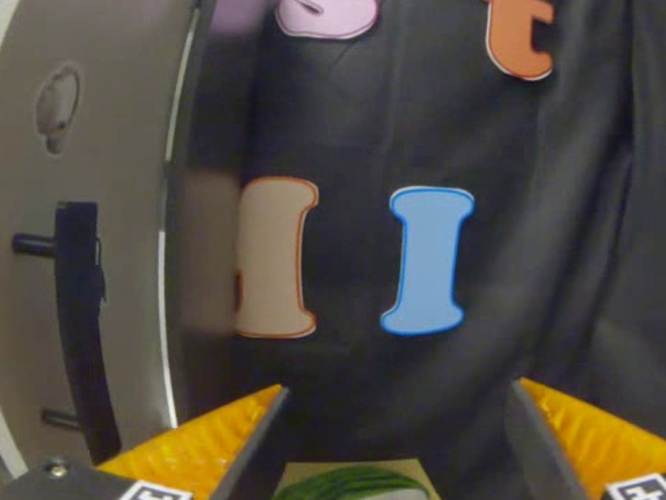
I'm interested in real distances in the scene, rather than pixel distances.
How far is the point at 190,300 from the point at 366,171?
1.427ft

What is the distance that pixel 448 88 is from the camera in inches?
28.64

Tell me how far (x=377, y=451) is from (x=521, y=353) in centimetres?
38.9

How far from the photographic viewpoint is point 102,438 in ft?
0.574

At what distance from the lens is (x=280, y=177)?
2.338 feet

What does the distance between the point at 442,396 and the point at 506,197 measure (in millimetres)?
475

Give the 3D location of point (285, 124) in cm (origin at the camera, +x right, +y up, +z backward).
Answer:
(-8.4, 23.6, -70.1)

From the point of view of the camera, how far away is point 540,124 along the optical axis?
0.765 meters

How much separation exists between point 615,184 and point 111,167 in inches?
36.13

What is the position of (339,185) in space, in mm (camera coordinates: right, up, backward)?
(11, 124, -735)

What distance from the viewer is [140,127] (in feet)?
0.976

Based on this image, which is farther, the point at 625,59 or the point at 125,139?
the point at 625,59

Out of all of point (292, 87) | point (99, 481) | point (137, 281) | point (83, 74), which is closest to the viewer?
point (99, 481)

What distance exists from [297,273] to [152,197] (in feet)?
1.404

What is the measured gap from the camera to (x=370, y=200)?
747 mm

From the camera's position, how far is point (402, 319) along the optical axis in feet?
2.609

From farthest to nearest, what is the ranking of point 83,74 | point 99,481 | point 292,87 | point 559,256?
point 559,256 → point 292,87 → point 83,74 → point 99,481

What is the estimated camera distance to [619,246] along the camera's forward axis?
799 mm

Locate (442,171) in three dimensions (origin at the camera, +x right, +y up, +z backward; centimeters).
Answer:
(19.7, 15.9, -75.4)

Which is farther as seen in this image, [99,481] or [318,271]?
[318,271]

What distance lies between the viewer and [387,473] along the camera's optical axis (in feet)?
2.159

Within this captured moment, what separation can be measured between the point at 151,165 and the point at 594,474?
359 mm

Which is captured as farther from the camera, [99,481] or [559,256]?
[559,256]
